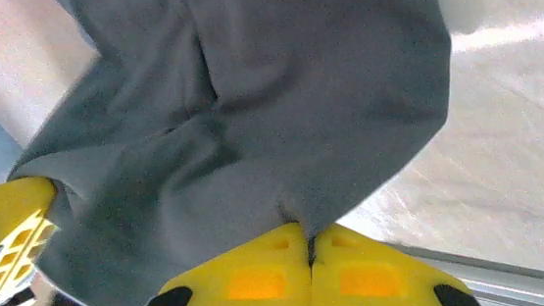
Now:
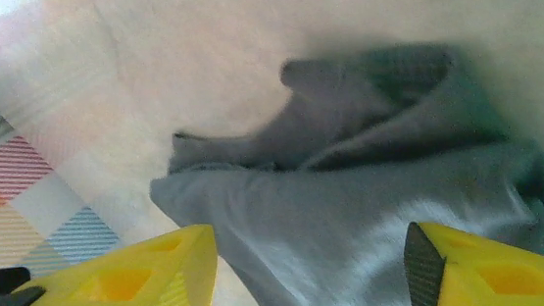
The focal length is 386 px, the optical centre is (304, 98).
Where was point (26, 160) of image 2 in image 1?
out of view
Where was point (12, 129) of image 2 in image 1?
out of view
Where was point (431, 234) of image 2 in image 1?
on the gripper
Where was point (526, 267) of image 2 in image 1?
on the gripper
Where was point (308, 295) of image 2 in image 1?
out of view
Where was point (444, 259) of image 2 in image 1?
on the gripper
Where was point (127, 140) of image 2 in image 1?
out of view
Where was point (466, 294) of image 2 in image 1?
on the gripper
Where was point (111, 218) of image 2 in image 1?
out of view
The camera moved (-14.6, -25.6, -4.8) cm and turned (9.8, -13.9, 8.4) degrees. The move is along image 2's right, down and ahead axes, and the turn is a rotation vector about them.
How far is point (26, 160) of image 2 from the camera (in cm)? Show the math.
Same point in image 1: out of view, so can't triangulate
Estimated depth: about 67.2 cm
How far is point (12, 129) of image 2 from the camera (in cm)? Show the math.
Same point in image 1: out of view, so can't triangulate
Estimated depth: about 67.4 cm
